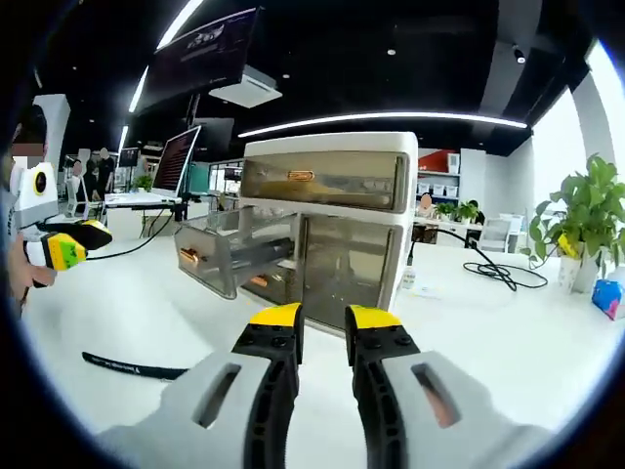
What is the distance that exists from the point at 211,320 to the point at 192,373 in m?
0.202

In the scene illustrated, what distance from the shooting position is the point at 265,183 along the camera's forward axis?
258 mm

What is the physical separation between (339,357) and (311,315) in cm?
6.8

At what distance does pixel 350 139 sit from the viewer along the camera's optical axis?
7.82 inches

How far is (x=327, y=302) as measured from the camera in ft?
0.714

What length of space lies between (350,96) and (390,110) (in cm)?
77.7

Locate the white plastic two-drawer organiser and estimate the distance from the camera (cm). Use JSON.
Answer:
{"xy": [322, 229], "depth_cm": 21.9}

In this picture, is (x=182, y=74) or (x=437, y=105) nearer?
(x=182, y=74)

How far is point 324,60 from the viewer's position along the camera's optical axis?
229.1cm

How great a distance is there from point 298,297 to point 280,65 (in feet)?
10.928

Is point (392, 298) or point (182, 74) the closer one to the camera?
point (392, 298)

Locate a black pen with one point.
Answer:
(132, 366)

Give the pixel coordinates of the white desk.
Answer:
(509, 342)

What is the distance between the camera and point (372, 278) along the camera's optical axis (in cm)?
19.5

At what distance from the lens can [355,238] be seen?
20.2 cm

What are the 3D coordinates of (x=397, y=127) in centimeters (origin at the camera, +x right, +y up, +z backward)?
(177.7, 210.4, -421.1)

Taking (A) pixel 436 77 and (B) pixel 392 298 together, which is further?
(A) pixel 436 77

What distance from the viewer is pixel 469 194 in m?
3.952

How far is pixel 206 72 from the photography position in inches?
19.62

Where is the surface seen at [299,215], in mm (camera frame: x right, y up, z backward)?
(-24, 4, -232)
